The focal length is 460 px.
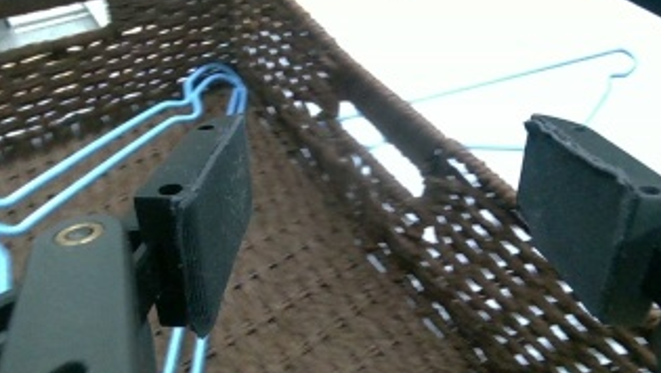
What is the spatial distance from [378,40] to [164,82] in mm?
216

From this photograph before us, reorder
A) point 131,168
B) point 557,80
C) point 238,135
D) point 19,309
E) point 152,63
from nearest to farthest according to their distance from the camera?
point 19,309, point 238,135, point 131,168, point 152,63, point 557,80

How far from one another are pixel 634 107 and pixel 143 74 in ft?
1.48

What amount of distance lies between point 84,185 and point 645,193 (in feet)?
1.06

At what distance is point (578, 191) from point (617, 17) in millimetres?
596

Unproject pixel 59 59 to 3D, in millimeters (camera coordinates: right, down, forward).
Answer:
(-181, -85, 315)

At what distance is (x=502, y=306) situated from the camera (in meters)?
0.21

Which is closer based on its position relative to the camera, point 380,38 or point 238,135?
point 238,135

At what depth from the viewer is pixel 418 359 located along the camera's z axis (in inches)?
9.99

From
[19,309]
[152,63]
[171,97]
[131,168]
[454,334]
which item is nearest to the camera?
[19,309]

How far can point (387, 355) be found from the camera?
0.25 metres

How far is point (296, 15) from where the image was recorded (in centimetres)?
27.9

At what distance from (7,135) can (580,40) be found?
1.837 feet

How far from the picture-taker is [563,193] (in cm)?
9.7

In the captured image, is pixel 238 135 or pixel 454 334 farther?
pixel 454 334

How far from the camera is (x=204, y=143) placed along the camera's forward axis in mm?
97

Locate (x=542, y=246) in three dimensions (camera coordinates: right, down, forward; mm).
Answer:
(51, 14, 106)

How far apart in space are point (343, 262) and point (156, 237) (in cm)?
21.9

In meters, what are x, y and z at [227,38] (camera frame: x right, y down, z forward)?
(-0.084, -0.122, 0.379)

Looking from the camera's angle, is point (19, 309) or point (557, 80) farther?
point (557, 80)

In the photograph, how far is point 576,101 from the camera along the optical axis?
1.414 feet

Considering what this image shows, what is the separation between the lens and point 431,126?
0.22 m

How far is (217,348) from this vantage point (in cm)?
25.0
